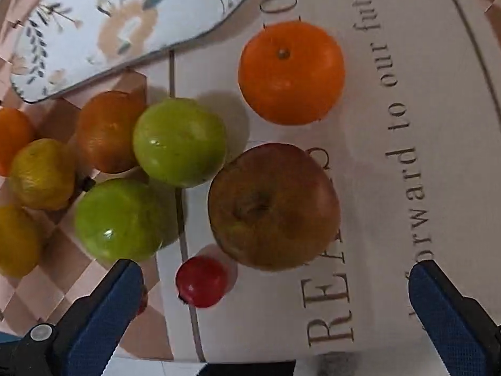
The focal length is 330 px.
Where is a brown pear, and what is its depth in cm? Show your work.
Position in the image: (272, 200)
Endpoints: (212, 232), (332, 184)
Size in the image = √((332 − 212)² + (232 − 184)²) = 129 px
Physical size ≈ 6.1 cm
Distance from the camera = focal length × physical size ÷ size in the image = 330 × 6.1 ÷ 129 = 15.6 cm
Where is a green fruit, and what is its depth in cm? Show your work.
Position in the image: (177, 140)
Endpoints: (166, 183), (194, 100)
Size in the image = √((194 − 166)² + (183 − 100)²) = 88 px
Physical size ≈ 4.8 cm
Distance from the camera = focal length × physical size ÷ size in the image = 330 × 4.8 ÷ 88 = 18.0 cm
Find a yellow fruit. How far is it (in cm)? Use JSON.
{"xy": [42, 176], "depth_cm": 18.8}
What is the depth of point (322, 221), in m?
0.150
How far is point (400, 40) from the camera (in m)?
0.204
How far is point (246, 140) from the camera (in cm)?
21.1
